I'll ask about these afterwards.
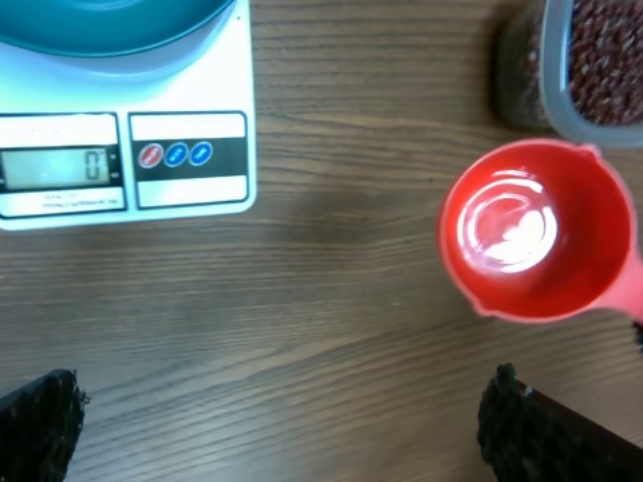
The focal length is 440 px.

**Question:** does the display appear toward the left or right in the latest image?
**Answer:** Left.

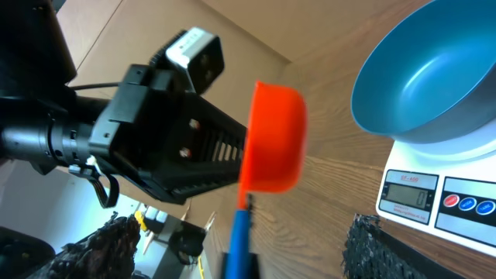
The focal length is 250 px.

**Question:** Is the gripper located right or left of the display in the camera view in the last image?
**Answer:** Left.

